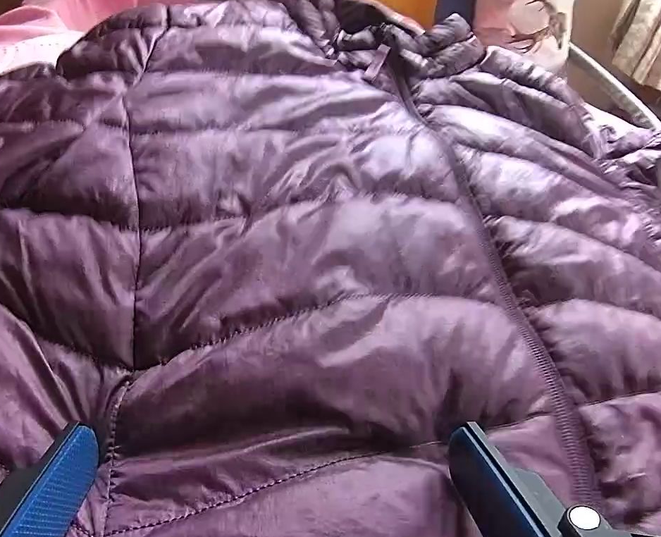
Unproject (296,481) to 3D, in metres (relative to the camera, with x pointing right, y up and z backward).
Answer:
(-0.008, -0.056, -0.105)

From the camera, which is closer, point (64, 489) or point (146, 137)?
point (64, 489)

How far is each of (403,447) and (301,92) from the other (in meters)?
0.179

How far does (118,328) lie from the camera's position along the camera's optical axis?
12.1 cm

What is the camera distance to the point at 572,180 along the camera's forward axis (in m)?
0.238

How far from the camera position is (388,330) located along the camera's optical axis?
13.3cm

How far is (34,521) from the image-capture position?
0.062 m

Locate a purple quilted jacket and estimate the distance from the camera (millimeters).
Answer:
(310, 260), 145 millimeters

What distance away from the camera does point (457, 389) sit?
0.415ft

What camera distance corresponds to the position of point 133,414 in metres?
0.108

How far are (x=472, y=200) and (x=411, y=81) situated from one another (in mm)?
125

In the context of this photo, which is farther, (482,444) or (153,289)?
(153,289)

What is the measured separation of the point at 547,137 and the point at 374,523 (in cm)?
27.5

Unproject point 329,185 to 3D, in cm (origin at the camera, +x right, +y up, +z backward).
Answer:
(0.0, 3.3, -17.0)

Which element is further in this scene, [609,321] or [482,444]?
[609,321]

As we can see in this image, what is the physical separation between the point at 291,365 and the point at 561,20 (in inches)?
45.13

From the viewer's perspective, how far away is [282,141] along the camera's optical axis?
0.184 m

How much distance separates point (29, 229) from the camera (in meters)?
0.130
